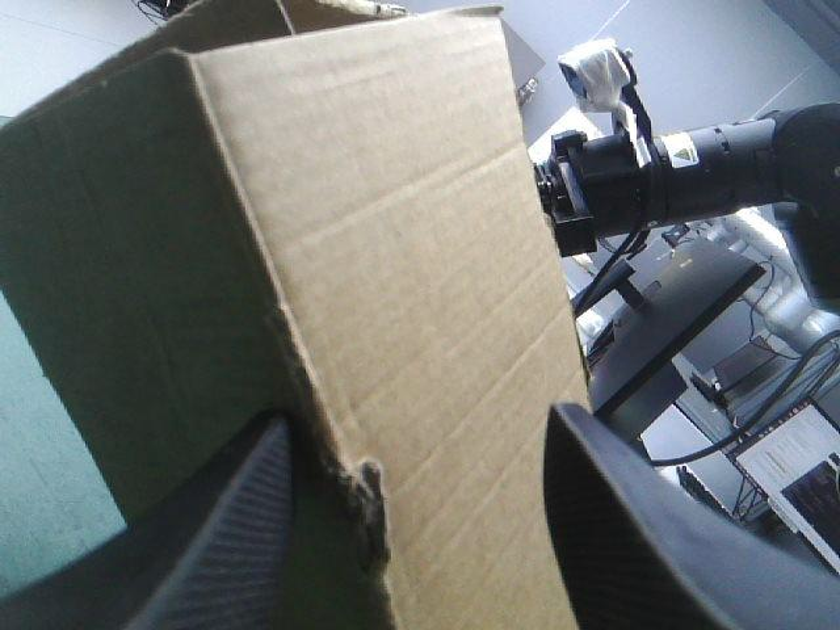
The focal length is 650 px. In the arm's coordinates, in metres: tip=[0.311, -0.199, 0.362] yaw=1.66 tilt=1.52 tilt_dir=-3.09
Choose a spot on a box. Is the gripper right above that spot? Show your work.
Box: pixel (290, 223)
Spot straight below the gripper: (331, 538)
Offset right in the image ≈ -0.044 m
Offset up in the image ≈ 0.010 m
Image right, in the arm's axes = (cos(yaw), sin(yaw)) = (cos(1.66), sin(1.66)) = (-0.089, 0.996)
Image up, in the arm's axes = (-sin(yaw), cos(yaw)) = (-0.996, -0.089)
Move = offset right · image right + offset up · image up = -0.044 · (-0.089, 0.996) + 0.010 · (-0.996, -0.089) = (-0.006, -0.045) m
Goal = tip + move = (0.311, -0.199) + (-0.006, -0.045) = (0.305, -0.244) m
Distance to move = √((-0.006)² + (-0.045)²) = 0.045 m
Lined up (within 0.02 m)? 0.045 ≥ 0.02, so no
